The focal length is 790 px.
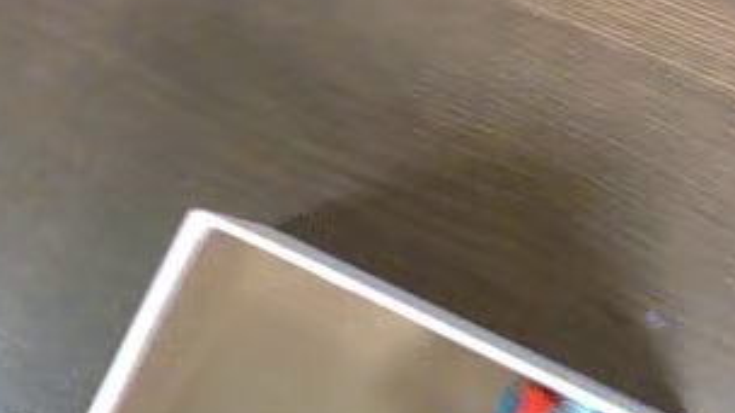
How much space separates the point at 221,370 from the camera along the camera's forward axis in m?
0.307

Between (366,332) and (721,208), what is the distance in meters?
0.148

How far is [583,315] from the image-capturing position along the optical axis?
303mm

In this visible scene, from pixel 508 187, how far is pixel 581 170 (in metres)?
0.030

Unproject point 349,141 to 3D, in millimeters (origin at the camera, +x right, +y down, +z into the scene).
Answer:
(-7, -26, 314)

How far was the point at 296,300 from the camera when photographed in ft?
1.007

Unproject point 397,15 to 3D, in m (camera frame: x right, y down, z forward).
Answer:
(0.013, -0.078, 0.316)

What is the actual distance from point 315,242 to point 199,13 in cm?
10.5

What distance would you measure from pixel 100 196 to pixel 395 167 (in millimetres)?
118

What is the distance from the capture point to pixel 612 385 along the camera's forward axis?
0.301m

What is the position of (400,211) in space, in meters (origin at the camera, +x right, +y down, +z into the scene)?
(0.013, 0.002, 0.311)

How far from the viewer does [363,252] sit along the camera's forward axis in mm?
310

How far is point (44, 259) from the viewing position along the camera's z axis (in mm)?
318

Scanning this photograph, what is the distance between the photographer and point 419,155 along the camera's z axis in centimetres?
31.2

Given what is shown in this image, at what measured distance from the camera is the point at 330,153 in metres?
0.314

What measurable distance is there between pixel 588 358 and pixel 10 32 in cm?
26.7

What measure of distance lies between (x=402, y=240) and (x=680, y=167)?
11.4 cm

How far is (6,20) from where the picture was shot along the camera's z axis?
12.84 inches
